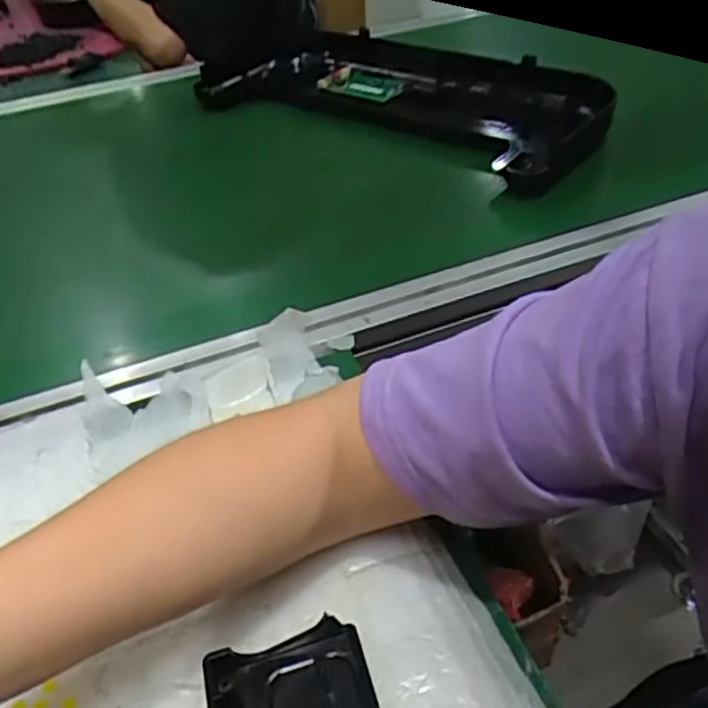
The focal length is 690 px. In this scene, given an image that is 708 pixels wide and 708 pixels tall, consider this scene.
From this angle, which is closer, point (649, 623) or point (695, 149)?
point (695, 149)

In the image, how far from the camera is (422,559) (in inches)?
13.97

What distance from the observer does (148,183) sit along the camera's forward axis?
3.180 feet

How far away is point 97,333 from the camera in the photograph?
4.171 feet

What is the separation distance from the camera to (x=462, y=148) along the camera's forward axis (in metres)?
0.751

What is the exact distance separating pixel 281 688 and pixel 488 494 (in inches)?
4.98

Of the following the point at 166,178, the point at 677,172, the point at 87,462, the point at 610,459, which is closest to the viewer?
the point at 610,459

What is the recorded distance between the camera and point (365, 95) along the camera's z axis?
0.809 m

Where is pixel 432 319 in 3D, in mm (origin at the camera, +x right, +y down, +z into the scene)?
(60, -26, 521)

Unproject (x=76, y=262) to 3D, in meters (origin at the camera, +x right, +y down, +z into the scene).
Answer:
(-0.449, -0.148, 1.111)

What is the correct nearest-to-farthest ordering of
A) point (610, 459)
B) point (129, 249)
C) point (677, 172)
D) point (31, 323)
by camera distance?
point (610, 459)
point (677, 172)
point (129, 249)
point (31, 323)

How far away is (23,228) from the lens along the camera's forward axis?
1033 mm

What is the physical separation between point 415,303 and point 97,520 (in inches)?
12.25

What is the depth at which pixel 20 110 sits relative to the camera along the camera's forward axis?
85.0cm

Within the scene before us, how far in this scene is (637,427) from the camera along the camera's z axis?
24.8cm

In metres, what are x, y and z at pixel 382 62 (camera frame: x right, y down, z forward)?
(0.033, -0.343, 0.807)

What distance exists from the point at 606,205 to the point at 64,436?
555 mm

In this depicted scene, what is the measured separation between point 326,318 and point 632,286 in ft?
0.955

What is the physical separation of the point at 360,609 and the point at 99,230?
0.862m

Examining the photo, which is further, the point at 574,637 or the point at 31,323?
the point at 31,323

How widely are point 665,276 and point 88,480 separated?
1.087 feet

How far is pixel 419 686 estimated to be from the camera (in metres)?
0.302
